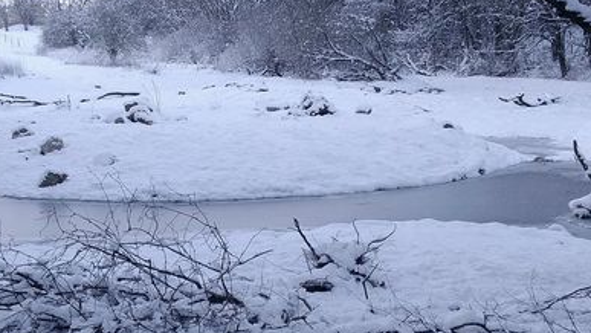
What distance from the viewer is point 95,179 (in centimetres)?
1437

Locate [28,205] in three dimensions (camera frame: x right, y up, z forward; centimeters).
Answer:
(-484, -70, 1308)

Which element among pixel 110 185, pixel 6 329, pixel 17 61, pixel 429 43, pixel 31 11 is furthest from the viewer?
pixel 31 11

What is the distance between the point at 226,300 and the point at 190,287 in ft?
1.55

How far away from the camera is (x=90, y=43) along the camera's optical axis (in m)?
53.1

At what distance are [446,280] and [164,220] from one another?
5355 mm

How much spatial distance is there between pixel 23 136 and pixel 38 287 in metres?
13.4

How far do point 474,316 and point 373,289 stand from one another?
128 cm

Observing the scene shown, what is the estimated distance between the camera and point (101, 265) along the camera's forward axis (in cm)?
576

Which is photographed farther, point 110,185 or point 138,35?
point 138,35

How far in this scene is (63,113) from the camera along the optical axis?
2106 cm

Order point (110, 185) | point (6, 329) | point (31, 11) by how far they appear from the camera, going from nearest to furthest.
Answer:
point (6, 329)
point (110, 185)
point (31, 11)

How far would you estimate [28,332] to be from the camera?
5071 millimetres

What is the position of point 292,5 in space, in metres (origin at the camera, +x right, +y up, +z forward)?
(-0.20, 8.12, 37.50)

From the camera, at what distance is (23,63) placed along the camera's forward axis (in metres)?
45.2

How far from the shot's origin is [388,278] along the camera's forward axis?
271 inches

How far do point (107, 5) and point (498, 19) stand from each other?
29.9 m

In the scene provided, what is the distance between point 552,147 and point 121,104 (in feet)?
38.8

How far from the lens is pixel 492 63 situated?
1307 inches

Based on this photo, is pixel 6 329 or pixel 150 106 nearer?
pixel 6 329

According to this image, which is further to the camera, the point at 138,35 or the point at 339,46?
the point at 138,35

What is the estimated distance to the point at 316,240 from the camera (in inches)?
319

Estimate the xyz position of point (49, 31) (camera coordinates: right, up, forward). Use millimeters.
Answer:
(-21526, 11810, 63582)
